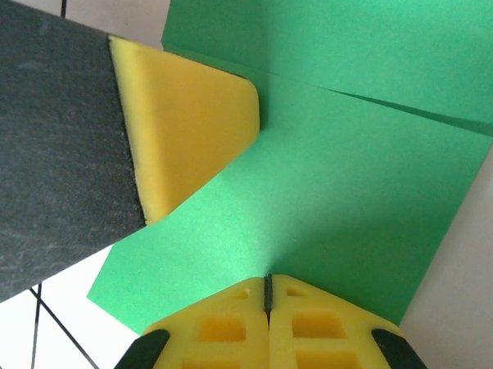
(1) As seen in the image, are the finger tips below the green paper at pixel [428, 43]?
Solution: Yes.
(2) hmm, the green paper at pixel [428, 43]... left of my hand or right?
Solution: Easy: right.
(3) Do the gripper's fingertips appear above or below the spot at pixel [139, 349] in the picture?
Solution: The gripper's fingertips appear above the spot at pixel [139, 349] in the picture.
